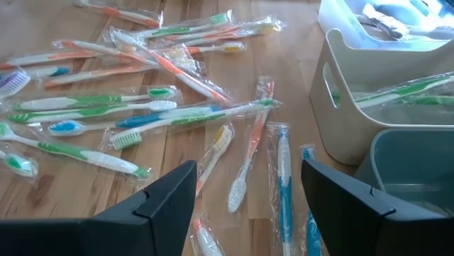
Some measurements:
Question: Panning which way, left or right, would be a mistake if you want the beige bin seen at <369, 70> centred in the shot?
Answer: Left

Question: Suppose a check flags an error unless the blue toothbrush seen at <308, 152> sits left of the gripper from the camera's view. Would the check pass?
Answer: No

